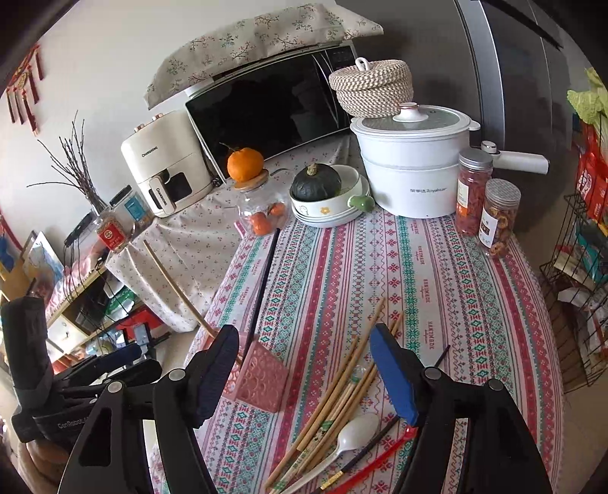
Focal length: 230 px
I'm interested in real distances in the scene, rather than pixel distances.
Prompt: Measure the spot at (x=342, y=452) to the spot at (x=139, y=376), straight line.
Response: 0.221 metres

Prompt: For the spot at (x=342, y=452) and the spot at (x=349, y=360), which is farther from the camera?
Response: the spot at (x=349, y=360)

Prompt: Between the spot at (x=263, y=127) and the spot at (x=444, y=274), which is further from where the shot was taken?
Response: the spot at (x=263, y=127)

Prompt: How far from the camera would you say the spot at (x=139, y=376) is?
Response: 0.127 metres

